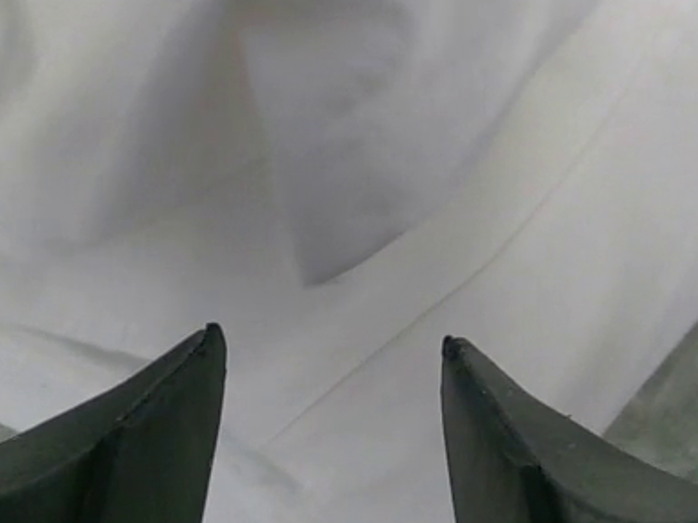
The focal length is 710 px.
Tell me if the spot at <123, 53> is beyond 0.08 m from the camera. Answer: Yep
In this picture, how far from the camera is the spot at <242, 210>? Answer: 0.194 m
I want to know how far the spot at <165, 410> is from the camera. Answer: 0.105 m
